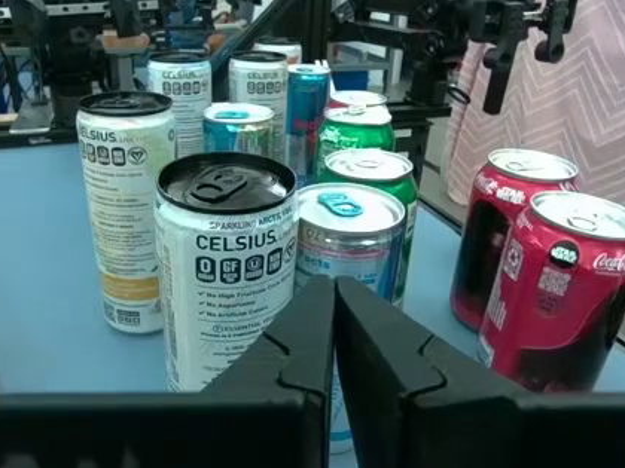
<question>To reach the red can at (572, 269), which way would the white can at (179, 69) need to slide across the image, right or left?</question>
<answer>Right</answer>
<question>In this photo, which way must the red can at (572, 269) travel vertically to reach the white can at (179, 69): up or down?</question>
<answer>Up</answer>
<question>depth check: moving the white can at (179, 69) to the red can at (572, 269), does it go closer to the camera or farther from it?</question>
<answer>Closer</answer>
